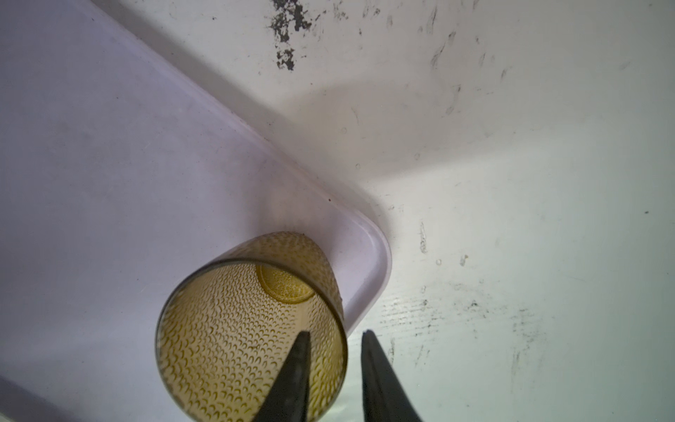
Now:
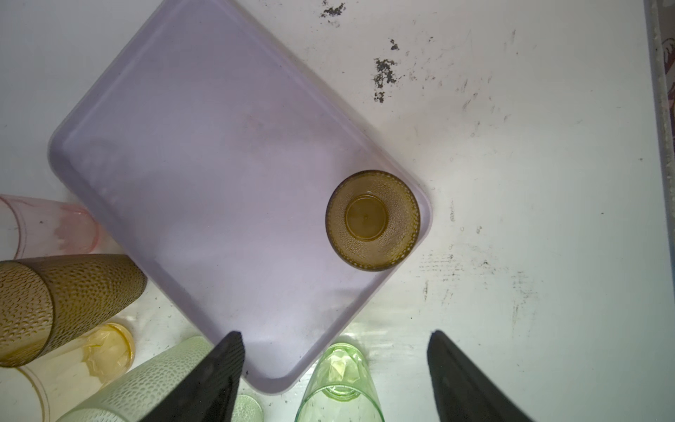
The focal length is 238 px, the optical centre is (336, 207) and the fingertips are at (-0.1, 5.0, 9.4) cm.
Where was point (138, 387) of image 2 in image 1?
out of view
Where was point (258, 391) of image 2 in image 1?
out of view
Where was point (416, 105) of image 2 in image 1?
[352, 68]
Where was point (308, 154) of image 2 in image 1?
[178, 177]
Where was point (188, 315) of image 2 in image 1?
out of view
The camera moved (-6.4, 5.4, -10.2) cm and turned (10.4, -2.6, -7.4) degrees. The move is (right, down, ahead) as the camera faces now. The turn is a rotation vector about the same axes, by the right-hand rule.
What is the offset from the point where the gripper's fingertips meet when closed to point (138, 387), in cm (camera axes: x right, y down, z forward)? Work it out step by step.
Match in image 1: out of view, so can't triangulate
Depth ≈ 18.2 cm
Right of the camera ≈ -15.3 cm
Down from the camera ≈ 13.0 cm
From the fingertips = (right, down, depth) - fingertips = (-15.3, 13.0, 18.2) - (-0.1, 5.0, 9.4) = (-15.2, 8.0, 8.8) cm
Between the fingers? no
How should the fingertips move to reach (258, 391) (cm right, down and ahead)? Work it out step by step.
Match in image 1: out of view, so can't triangulate
Depth ≈ 25.3 cm
Right of the camera ≈ -8.4 cm
Down from the camera ≈ 18.4 cm
From the fingertips = (right, down, depth) - fingertips = (-8.4, 18.4, 25.3) - (-0.1, 5.0, 9.4) = (-8.3, 13.4, 15.9) cm
Between the fingers? no
